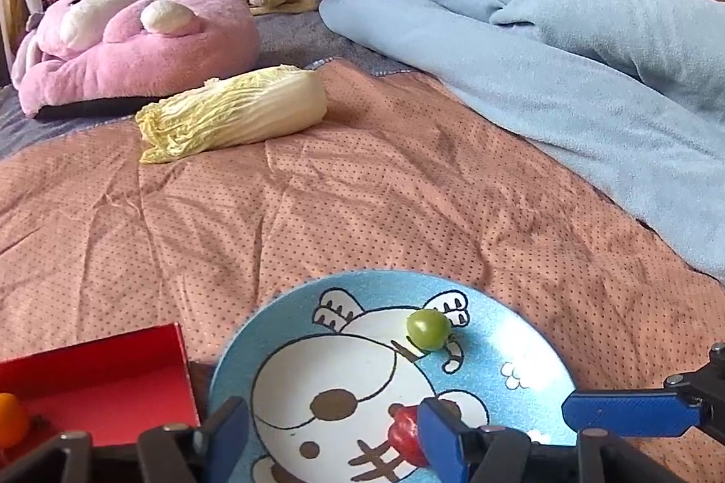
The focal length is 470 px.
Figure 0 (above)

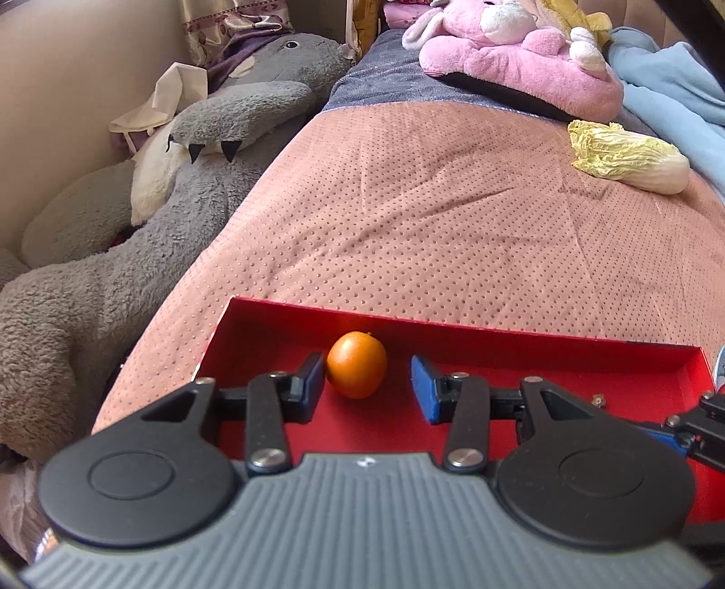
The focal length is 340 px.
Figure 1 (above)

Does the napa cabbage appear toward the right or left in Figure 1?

right

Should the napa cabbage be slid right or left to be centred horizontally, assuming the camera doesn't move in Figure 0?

right

